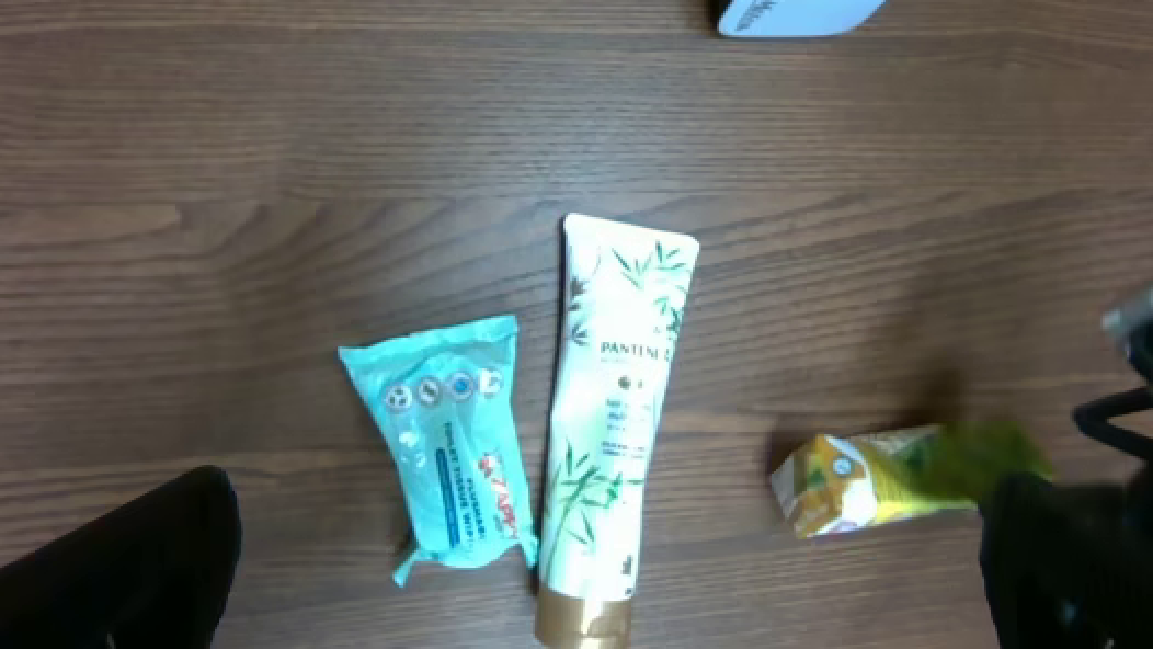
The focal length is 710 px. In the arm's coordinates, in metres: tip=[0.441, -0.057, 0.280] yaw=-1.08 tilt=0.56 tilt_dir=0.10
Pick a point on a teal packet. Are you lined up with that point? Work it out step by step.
Teal packet: pixel (432, 376)
Where the gripper would land: (474, 354)
Error right in the picture ≈ -0.020 m
Error up in the picture ≈ -0.010 m
Picture right, in the arm's axes = (cos(yaw), sin(yaw)) = (cos(-1.08), sin(-1.08)) = (0.471, -0.882)
Picture up, in the arm's axes = (-sin(yaw), cos(yaw)) = (0.882, 0.471)
Move = error right · picture right + error up · picture up = -0.020 · (0.471, -0.882) + (-0.010) · (0.882, 0.471) = (-0.018, 0.013) m
New position = tip + move = (0.441, -0.057) + (-0.018, 0.013) = (0.423, -0.044) m
Length of the move = √((-0.018)² + 0.013²) = 0.022 m
Lined up (within 0.02 m)? 0.022 ≥ 0.02, so no
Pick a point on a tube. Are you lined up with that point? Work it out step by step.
Tube: pixel (628, 262)
Where the gripper would land: (474, 354)
Error right in the picture ≈ 0.079 m
Error up in the picture ≈ 0.048 m
Picture right, in the arm's axes = (cos(yaw), sin(yaw)) = (cos(-1.08), sin(-1.08)) = (0.471, -0.882)
Picture up, in the arm's axes = (-sin(yaw), cos(yaw)) = (0.882, 0.471)
Move = error right · picture right + error up · picture up = 0.079 · (0.471, -0.882) + 0.048 · (0.882, 0.471) = (0.080, -0.047) m
New position = tip + move = (0.441, -0.057) + (0.080, -0.047) = (0.521, -0.104) m
Length of the move = √(0.080² + (-0.047)²) = 0.093 m
Lined up (within 0.02 m)? 0.093 ≥ 0.02, so no
